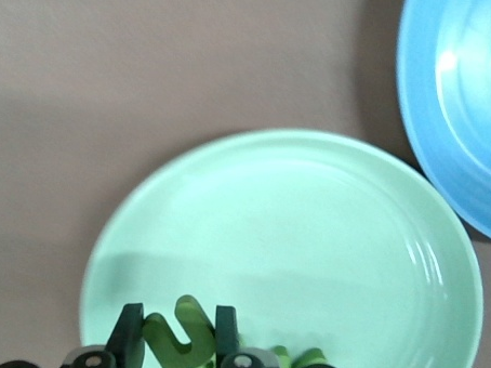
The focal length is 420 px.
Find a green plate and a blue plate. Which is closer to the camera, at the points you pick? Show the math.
Green plate: at (336, 252), depth ≈ 22.2 cm
Blue plate: at (474, 24), depth ≈ 19.4 cm
Compare the depths: 19.4 < 22.2
Closer: blue plate
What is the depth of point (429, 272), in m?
0.218
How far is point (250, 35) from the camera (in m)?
0.203
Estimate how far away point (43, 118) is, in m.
0.213
